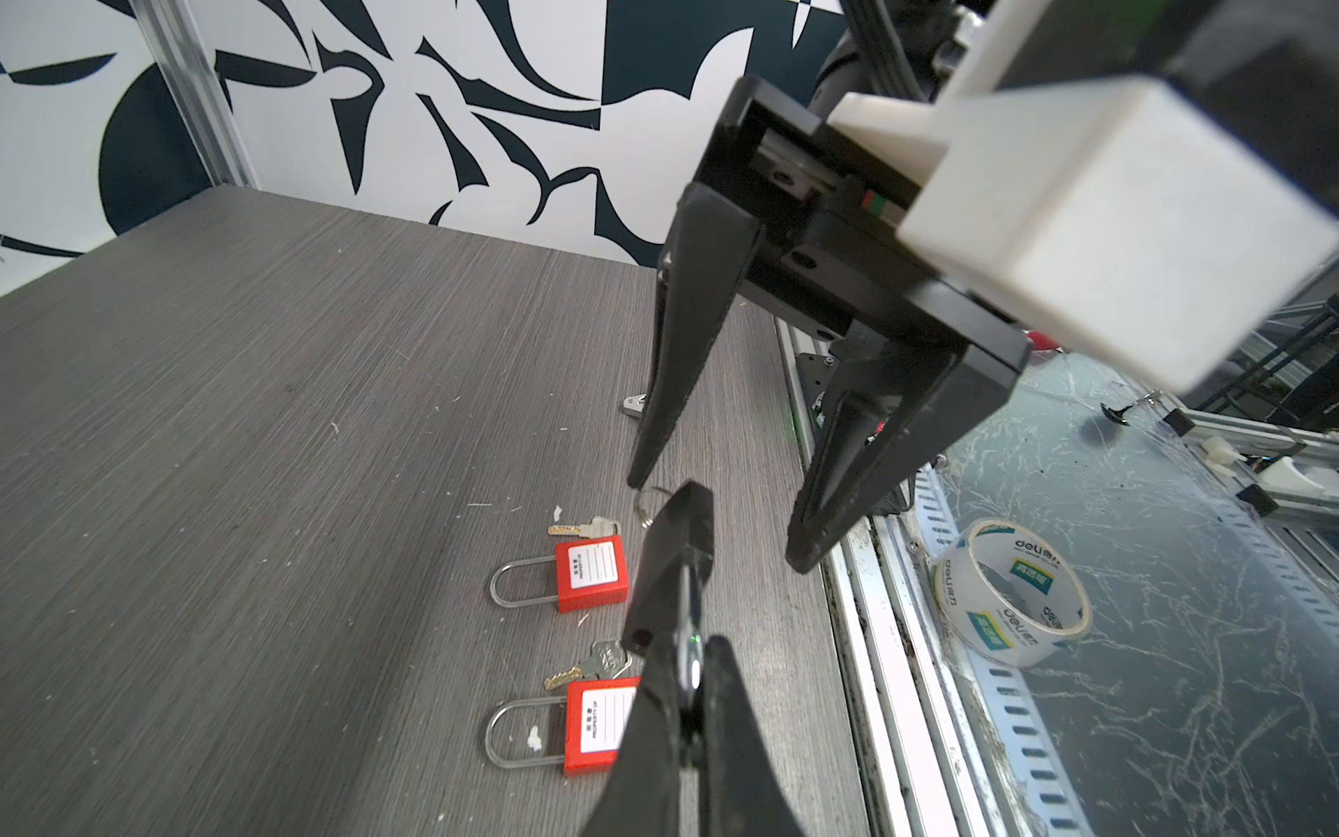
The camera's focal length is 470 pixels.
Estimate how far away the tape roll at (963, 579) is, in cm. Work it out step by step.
True size ≈ 9.9 cm
Edges: (964, 641), (1056, 550)
Apparent size = sqrt((1056 - 964)^2 + (641 - 550)^2) = 129 px
Depth = focal length * true size / apparent size = 470 * 9.9 / 129 = 36.1 cm
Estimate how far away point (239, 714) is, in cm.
24.2
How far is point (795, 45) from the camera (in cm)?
54.4
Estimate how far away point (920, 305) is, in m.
0.120
